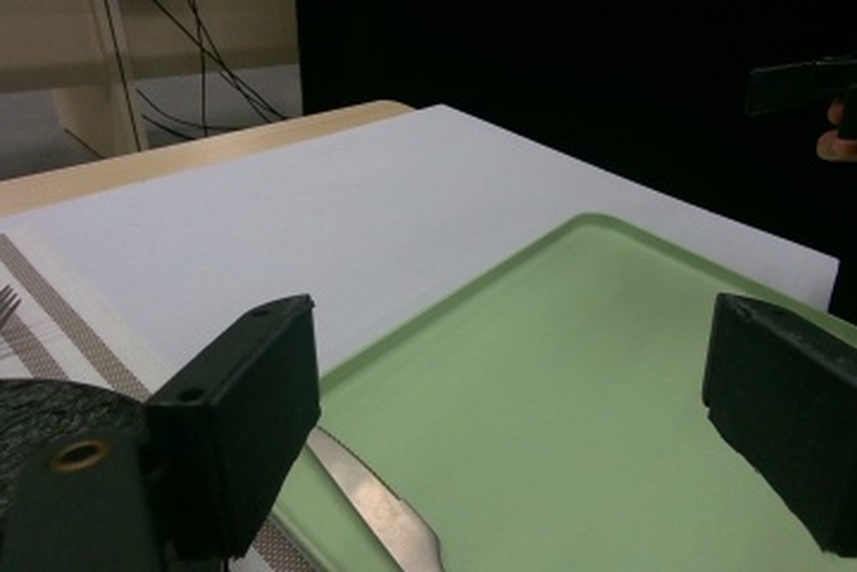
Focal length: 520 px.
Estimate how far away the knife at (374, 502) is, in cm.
23.3
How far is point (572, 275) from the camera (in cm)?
42.5
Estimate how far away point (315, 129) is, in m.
0.635
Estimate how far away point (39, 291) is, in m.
0.312
